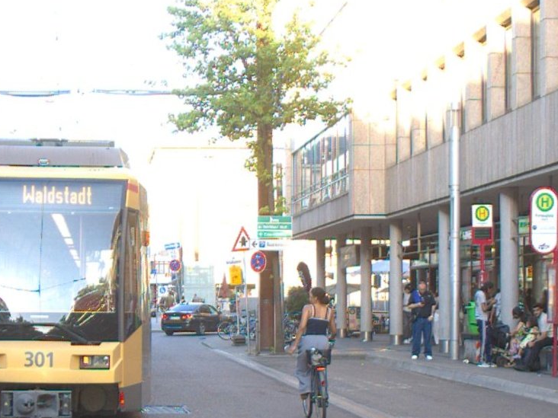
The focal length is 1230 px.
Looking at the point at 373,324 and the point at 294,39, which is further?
the point at 373,324

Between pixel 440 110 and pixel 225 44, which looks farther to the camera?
pixel 225 44

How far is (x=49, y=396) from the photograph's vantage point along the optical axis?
40.6ft

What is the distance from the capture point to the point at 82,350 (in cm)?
1282

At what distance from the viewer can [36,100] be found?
39191 millimetres

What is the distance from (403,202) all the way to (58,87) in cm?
1079

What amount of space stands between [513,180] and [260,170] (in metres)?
11.0

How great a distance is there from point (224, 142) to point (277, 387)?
15.0 metres

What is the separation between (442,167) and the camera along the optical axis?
32.8 meters

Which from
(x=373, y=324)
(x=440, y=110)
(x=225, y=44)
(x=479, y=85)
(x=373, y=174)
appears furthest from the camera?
(x=373, y=324)

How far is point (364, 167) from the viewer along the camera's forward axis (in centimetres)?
3900

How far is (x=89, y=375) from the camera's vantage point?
41.8ft

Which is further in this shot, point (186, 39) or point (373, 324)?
point (373, 324)

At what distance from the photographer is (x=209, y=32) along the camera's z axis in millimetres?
35991

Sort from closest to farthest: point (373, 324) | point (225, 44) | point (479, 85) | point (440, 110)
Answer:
point (479, 85), point (440, 110), point (225, 44), point (373, 324)

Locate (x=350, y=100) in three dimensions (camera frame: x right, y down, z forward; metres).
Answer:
(2.00, -2.96, 35.96)

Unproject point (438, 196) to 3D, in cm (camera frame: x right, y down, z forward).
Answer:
(417, -28, 3301)

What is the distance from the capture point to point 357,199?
38872 mm

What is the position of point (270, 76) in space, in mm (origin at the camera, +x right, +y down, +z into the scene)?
(-289, -3648, 36048)

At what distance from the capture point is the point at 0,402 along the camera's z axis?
44.9 feet

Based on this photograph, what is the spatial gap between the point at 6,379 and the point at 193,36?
24.3 metres

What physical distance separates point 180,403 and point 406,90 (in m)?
20.4

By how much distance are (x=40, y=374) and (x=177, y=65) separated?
939 inches
